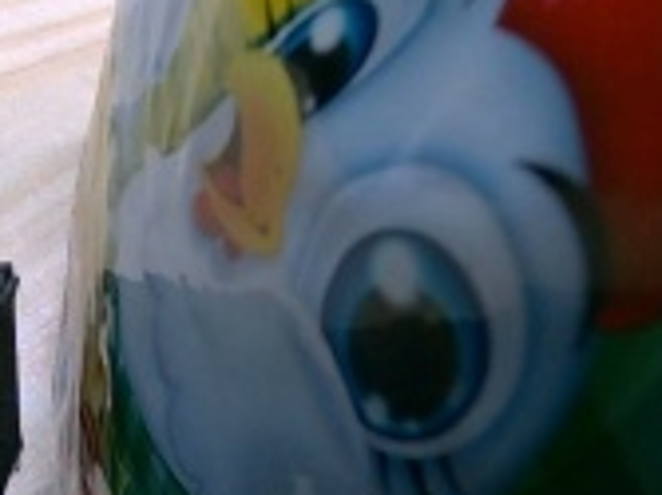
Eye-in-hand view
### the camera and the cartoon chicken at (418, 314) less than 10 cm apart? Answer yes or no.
Yes.

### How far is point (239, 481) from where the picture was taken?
Approximately 6.4 cm.

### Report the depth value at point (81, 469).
Approximately 8.4 cm.

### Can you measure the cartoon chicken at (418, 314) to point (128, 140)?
Approximately 3.7 cm.

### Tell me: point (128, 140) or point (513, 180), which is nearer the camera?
Point (513, 180).

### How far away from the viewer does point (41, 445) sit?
Approximately 10.9 cm.

